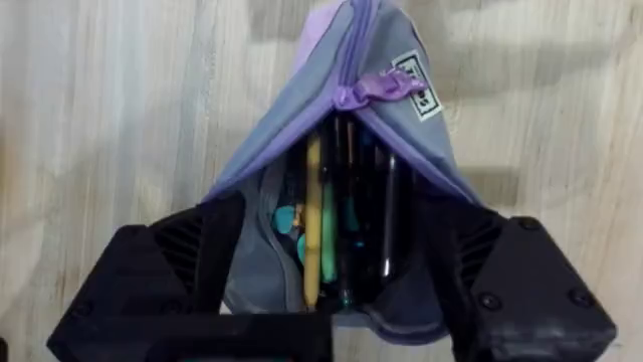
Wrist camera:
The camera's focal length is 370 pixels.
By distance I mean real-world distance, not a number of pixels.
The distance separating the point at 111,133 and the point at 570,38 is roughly 34.1 centimetres.
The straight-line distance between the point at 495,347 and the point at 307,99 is 15.1 centimetres.
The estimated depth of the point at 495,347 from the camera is 10.1 centimetres.
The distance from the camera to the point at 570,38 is 25.0 centimetres.
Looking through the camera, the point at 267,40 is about 27.0 centimetres away.
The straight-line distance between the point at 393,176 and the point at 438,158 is 2.8 centimetres.
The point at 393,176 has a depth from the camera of 21.8 centimetres.
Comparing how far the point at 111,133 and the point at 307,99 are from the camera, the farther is the point at 111,133.
